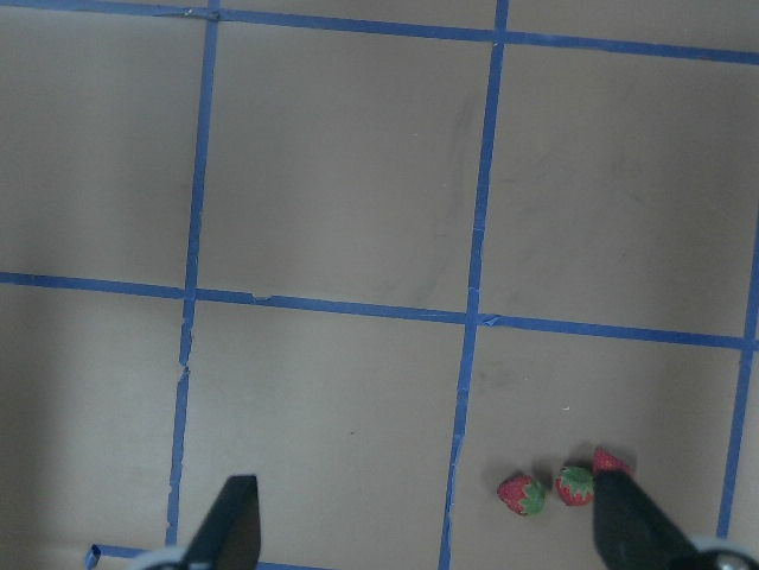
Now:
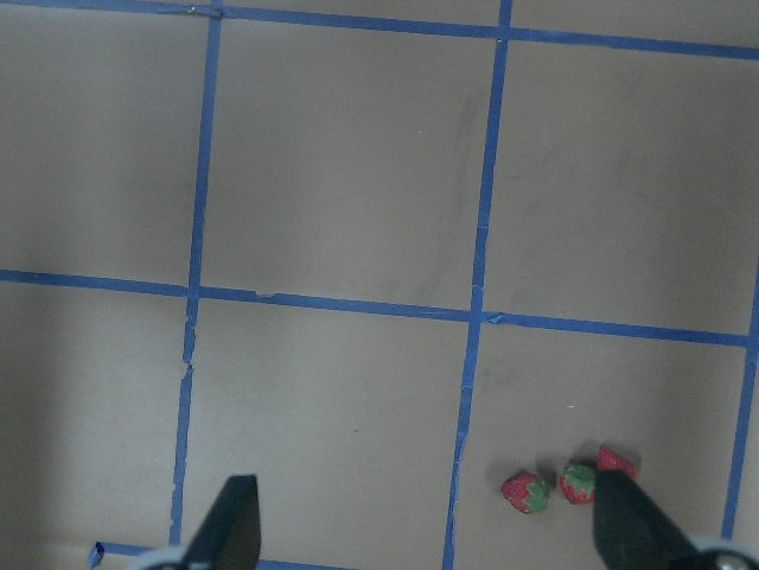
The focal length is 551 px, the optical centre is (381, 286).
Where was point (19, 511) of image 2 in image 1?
[15, 513]
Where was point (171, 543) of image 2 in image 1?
[167, 545]
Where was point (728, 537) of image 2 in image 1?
[724, 538]
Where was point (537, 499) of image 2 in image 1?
[533, 501]
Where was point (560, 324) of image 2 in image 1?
[556, 326]
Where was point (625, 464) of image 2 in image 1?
[621, 466]
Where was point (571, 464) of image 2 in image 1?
[566, 466]
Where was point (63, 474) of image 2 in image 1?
[59, 476]
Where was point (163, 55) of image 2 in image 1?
[160, 57]
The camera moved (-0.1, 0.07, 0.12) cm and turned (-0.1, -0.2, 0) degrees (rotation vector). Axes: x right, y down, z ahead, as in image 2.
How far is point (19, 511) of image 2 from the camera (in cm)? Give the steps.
In image 1: (15, 513)
Lens distortion: small
Corrected for the turn = (15, 513) rotated by (0.1, 0.2, 0) degrees = (18, 511)
Parallax in x = 18 - 19 = -1 px, too small to triangulate
Estimated depth ≈ 49.3 cm
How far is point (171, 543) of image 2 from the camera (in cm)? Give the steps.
In image 1: (167, 545)
Lens distortion: small
Corrected for the turn = (167, 545) rotated by (0.1, 0.2, 0) degrees = (169, 543)
Parallax in x = 169 - 171 = -2 px, too small to triangulate
Estimated depth ≈ 49.0 cm
